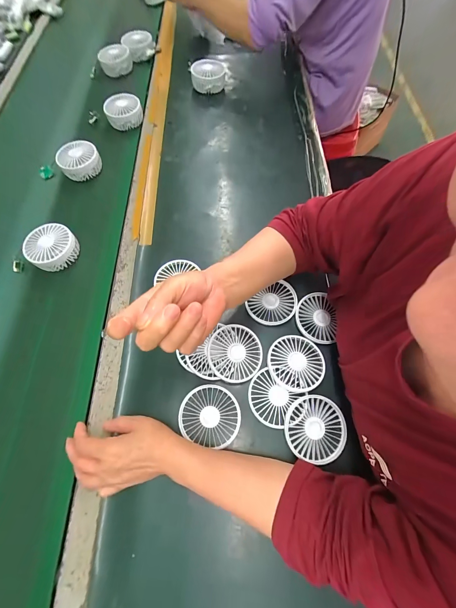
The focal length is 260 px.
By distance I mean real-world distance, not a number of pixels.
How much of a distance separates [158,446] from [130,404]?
0.280ft

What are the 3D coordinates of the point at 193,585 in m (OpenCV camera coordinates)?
(-0.051, 0.413, 0.382)

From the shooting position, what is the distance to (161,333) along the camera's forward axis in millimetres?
234

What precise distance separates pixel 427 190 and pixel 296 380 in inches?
11.44

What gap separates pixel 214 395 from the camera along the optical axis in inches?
15.61

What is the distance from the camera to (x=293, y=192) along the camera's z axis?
59.8cm

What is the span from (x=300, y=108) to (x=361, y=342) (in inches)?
25.61

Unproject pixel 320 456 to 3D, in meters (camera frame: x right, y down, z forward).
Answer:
(0.130, 0.216, 0.368)

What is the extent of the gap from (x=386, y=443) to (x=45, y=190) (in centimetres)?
80.0

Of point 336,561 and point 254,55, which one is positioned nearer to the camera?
point 336,561

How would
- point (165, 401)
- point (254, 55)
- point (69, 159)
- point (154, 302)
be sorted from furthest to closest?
point (254, 55) → point (69, 159) → point (165, 401) → point (154, 302)

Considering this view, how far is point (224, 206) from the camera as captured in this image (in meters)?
0.548

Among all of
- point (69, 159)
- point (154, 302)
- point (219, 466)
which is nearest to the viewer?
point (154, 302)

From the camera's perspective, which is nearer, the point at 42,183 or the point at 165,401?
the point at 165,401

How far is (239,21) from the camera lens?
666mm

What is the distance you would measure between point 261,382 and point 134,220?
40.8 centimetres

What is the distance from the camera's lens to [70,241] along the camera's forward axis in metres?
0.492

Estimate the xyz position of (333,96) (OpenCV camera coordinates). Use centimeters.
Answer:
(32.2, -63.4, 79.7)

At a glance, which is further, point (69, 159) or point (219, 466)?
point (69, 159)

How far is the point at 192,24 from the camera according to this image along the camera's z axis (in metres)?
0.829

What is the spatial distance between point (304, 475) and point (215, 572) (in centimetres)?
24.9

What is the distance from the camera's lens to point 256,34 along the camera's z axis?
65.4 cm

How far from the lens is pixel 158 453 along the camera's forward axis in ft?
1.079
